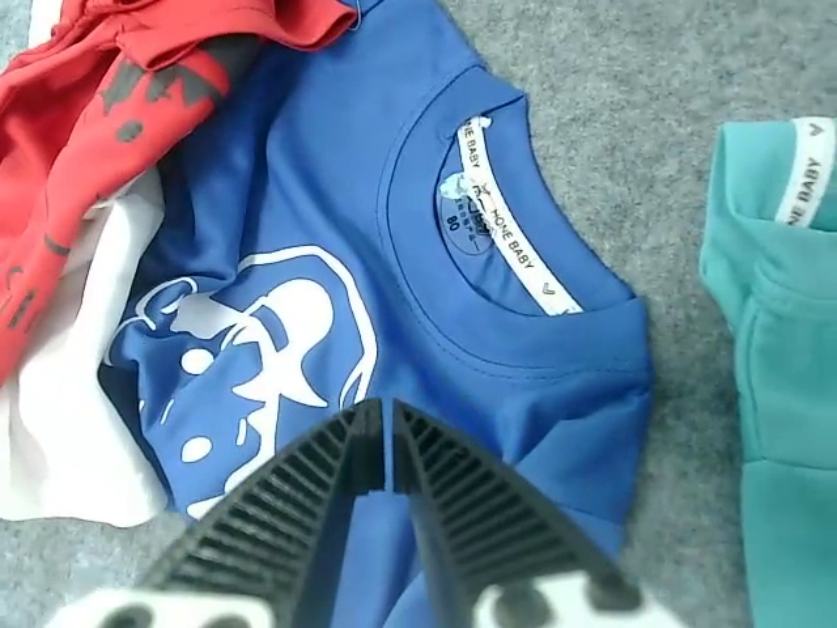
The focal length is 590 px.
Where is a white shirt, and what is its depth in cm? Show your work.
Pixel: (79, 432)
Endpoints: (83, 224), (83, 518)
Apparent size = 518 - 224 = 294 px
Physical size: about 11.7 cm
Distance = focal length * physical size / apparent size = 590 * 11.7 / 294 = 23.5 cm
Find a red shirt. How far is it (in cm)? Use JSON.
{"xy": [117, 104], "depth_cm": 22.7}
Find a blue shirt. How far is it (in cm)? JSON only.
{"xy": [391, 198], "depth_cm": 24.0}
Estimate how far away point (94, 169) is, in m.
0.216
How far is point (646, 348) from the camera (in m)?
0.198
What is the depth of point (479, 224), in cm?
22.6
